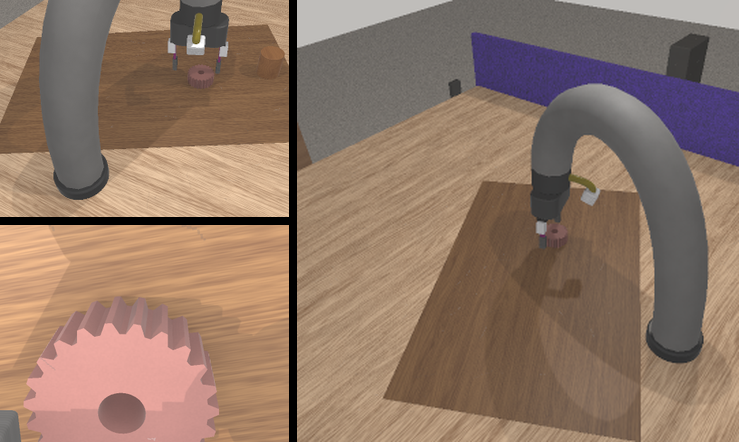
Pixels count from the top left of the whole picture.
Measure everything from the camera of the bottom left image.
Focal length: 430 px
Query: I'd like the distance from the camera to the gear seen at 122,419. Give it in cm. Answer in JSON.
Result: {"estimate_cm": 13.2}
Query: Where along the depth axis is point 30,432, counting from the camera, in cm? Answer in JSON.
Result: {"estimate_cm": 15.4}
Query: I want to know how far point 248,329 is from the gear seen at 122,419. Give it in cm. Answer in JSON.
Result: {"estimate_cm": 4.8}
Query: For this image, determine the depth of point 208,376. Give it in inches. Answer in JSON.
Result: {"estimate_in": 4.8}
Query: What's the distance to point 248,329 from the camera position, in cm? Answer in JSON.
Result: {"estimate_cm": 13.5}
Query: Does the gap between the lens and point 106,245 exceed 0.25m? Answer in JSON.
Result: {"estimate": false}
